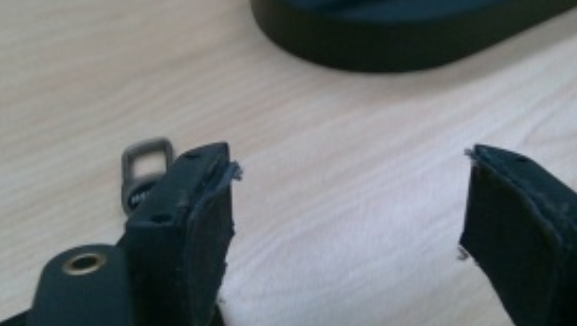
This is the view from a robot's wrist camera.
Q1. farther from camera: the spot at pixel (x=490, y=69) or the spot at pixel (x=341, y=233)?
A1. spot at pixel (x=490, y=69)

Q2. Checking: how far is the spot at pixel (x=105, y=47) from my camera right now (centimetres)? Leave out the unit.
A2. 25.3

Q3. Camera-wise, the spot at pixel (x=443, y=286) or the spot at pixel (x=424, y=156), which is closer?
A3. spot at pixel (x=443, y=286)

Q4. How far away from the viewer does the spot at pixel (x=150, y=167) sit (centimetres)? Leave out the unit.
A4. 19.7

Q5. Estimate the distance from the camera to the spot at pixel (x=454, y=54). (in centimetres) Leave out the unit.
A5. 21.1

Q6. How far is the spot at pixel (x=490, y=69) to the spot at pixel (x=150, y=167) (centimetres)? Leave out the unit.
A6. 16.0

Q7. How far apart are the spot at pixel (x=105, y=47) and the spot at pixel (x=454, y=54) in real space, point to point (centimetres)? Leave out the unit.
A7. 18.2

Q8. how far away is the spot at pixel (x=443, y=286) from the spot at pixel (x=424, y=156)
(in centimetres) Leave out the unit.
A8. 5.5

